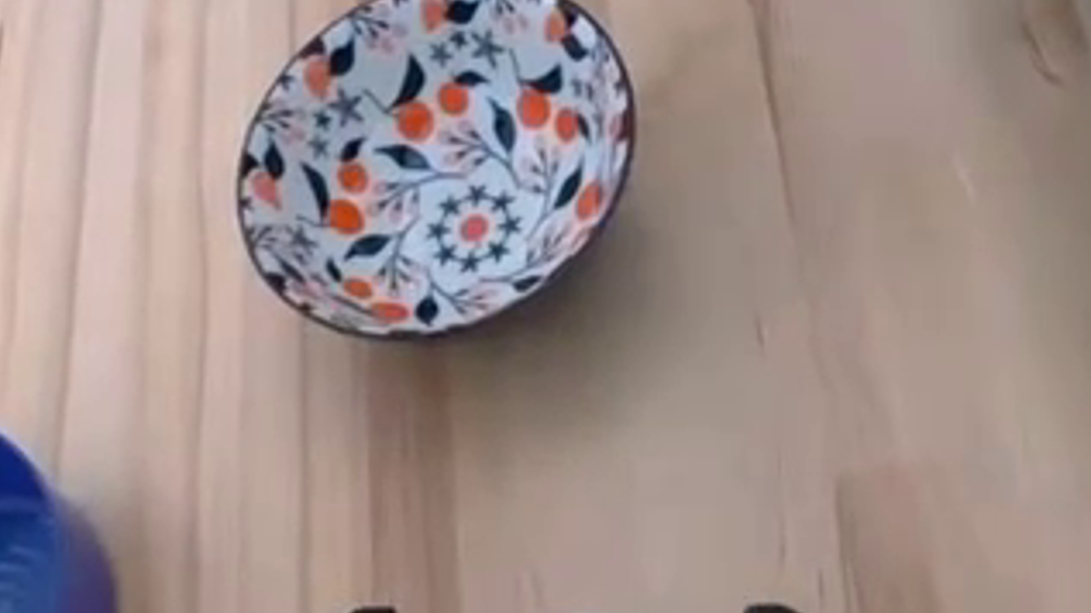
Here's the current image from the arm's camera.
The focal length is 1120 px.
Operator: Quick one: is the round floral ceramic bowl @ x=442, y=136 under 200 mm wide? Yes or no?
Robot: yes
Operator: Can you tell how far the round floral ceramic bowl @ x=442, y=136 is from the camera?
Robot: roughly 14.4 in
